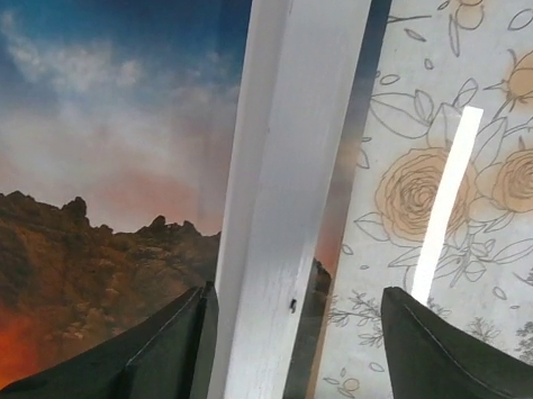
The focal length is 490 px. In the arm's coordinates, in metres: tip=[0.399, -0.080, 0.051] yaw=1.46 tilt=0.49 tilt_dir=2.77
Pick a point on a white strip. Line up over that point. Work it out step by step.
White strip: at (463, 142)
Spot straight below the gripper: (295, 276)
Offset right in the picture ~ 0.066 m
Offset up in the picture ~ 0.038 m
Picture right, in the arm's axes = (cos(yaw), sin(yaw)) = (cos(1.46), sin(1.46)) = (0.111, 0.994)
Picture up, in the arm's axes = (-sin(yaw), cos(yaw)) = (-0.994, 0.111)
Move = offset right * picture right + offset up * picture up = 0.066 * (0.111, 0.994) + 0.038 * (-0.994, 0.111) = (-0.030, 0.070) m
New position = tip + move = (0.399, -0.080) + (-0.030, 0.070) = (0.369, -0.010) m
Length of the move = sqrt((-0.030)**2 + 0.070**2) = 0.076 m
Lined up already (within 0.02 m)? 0.076 >= 0.02, so no
